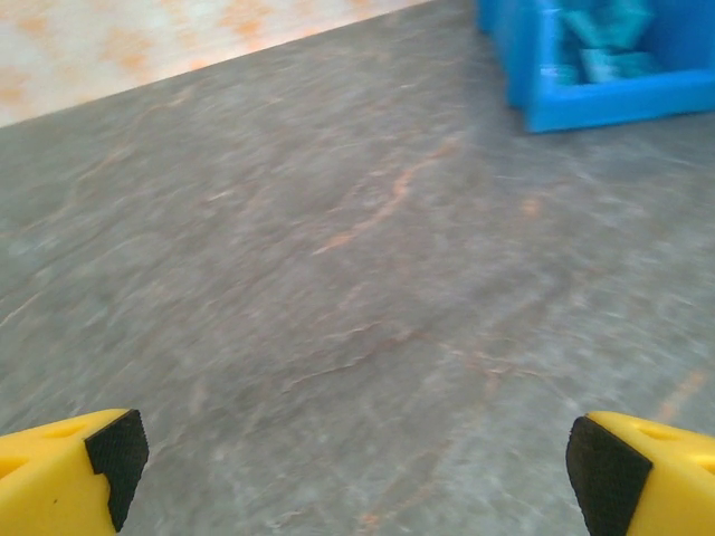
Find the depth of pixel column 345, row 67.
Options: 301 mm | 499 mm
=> 499 mm
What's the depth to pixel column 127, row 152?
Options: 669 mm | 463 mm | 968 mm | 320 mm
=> 463 mm
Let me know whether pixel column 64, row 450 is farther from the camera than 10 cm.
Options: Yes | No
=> No
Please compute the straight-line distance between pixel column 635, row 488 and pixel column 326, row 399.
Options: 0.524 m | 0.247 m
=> 0.247 m
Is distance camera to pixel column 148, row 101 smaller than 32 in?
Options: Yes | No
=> Yes
